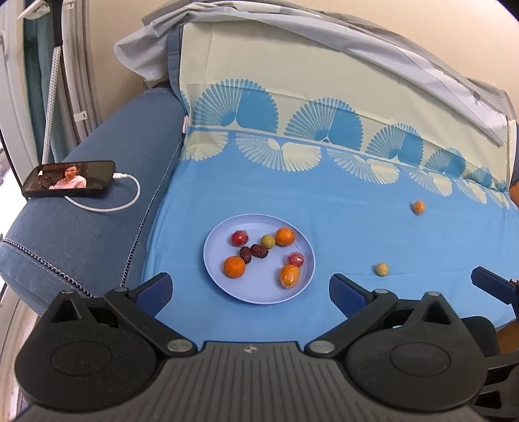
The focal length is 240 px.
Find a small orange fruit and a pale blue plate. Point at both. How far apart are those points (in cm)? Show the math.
Small orange fruit: at (233, 266), depth ~ 39.1 cm
Pale blue plate: at (258, 286), depth ~ 39.5 cm
Gap across the image ~ 5.5 cm
Depth gap = 39.5 - 39.1 = 0.4 cm
Straight-line distance = sqrt(gap across the image**2 + depth gap**2) = sqrt(5.5**2 + 0.4**2) = 5.5 cm
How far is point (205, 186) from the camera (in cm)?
57.7
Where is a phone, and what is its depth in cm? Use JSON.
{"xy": [78, 178], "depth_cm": 29.1}
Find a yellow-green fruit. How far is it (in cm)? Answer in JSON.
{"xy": [267, 241], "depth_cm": 44.9}
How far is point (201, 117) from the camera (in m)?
0.682
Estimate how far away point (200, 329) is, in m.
0.331
